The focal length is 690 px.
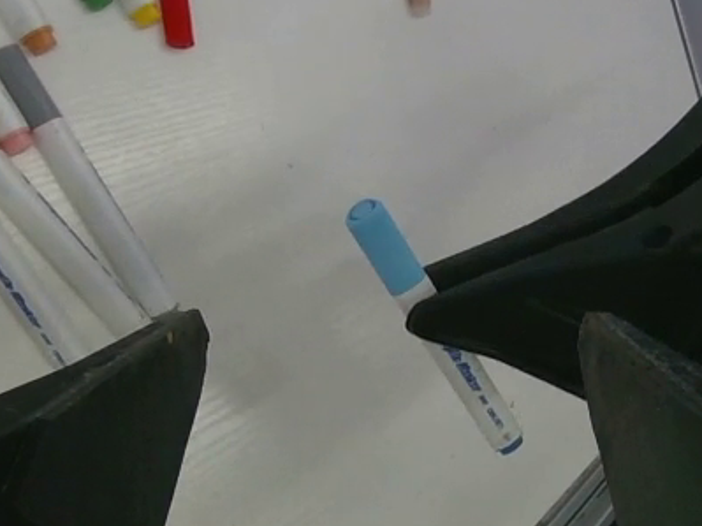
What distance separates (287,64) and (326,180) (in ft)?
0.20

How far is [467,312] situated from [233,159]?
156mm

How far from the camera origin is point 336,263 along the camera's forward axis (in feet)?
1.15

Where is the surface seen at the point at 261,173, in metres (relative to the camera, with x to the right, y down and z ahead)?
(-0.041, -0.042, 0.328)

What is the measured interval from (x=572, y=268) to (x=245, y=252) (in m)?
0.17

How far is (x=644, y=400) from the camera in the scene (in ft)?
0.35

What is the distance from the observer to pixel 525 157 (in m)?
0.44

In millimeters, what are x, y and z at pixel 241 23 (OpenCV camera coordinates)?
(-51, -113, 327)

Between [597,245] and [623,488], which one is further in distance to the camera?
[597,245]

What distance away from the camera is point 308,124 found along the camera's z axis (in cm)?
34.5

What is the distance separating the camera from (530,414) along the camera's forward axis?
42.7 centimetres

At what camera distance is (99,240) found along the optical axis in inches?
11.00

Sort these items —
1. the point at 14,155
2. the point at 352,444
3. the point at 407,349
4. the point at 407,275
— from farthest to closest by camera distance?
the point at 407,349 → the point at 352,444 → the point at 14,155 → the point at 407,275

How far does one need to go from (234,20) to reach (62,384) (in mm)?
256

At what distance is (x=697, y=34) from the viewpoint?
24.81 inches

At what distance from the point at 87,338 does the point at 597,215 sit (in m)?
0.20

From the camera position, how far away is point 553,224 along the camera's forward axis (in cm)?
20.7

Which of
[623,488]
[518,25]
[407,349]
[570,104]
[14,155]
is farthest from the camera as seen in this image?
[570,104]

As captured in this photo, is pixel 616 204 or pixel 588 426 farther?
pixel 588 426

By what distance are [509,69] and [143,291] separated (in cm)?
27.9

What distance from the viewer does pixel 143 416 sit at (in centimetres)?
12.3

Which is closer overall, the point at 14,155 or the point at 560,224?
the point at 560,224

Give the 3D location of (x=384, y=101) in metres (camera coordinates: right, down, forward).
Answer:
(0.019, -0.089, 0.376)
